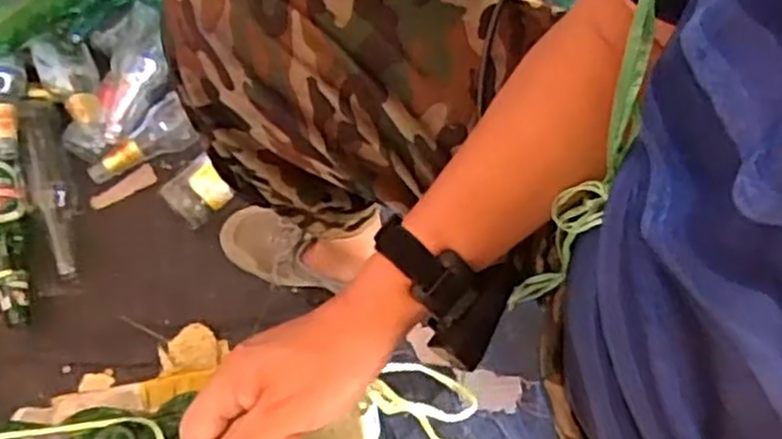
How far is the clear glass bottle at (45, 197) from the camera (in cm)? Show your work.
Endpoints: (36, 89), (63, 280)
Actual size ≈ 26.2 cm
Size in pixels = √((63 − 36)² + (280 − 89)²) = 193 px
Focal length ≈ 750 px
Distance = focal length × actual size / size in pixels = 750 × 26.2 / 193 = 101.8 cm
